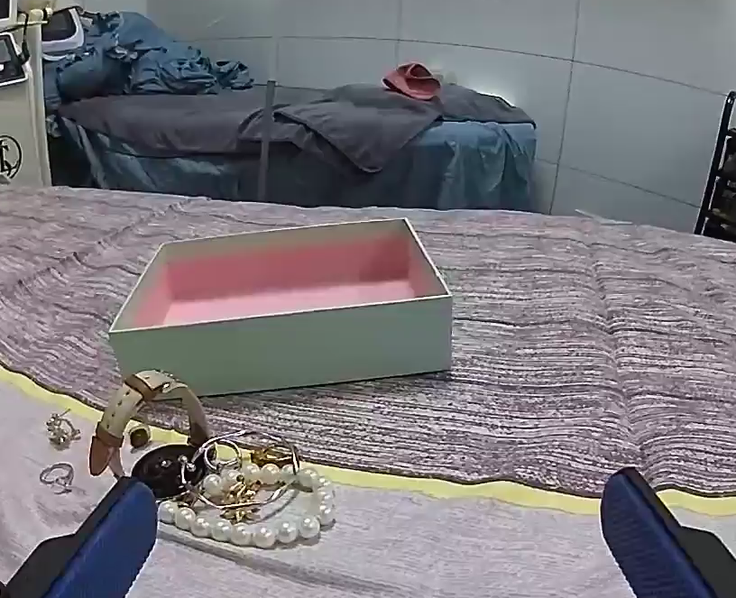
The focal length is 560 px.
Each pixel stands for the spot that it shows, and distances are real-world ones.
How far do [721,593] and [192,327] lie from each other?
280 mm

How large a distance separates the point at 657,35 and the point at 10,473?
1.499m

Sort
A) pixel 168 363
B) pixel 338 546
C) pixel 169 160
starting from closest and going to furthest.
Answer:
pixel 338 546 → pixel 168 363 → pixel 169 160

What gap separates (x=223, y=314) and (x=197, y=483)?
0.190 m

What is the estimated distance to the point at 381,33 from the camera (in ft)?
5.576

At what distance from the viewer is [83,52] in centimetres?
175.3

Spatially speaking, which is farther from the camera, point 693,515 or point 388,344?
point 388,344

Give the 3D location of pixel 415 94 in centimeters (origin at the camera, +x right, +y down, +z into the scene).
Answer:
(9.4, -41.7, 107.1)

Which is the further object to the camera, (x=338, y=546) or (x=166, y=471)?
(x=166, y=471)

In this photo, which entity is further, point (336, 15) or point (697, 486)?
point (336, 15)

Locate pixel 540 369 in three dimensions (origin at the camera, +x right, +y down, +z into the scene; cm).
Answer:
(10.5, 4.2, 32.4)

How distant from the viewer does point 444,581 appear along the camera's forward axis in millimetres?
191

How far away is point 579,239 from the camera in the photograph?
0.513 metres

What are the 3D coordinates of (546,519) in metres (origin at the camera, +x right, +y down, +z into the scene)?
(0.076, 0.094, 0.215)

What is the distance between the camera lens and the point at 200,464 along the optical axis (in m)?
0.248

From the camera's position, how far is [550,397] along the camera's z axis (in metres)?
0.298

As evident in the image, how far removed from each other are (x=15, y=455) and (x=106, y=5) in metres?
2.910

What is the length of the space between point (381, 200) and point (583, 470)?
859 mm

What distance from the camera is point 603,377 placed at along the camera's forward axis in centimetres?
30.5

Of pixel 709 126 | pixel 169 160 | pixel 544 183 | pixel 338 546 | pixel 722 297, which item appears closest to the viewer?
pixel 338 546

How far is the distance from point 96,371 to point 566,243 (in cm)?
41.3

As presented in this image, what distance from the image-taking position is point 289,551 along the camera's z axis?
0.206 metres

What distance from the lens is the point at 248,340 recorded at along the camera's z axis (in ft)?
0.996
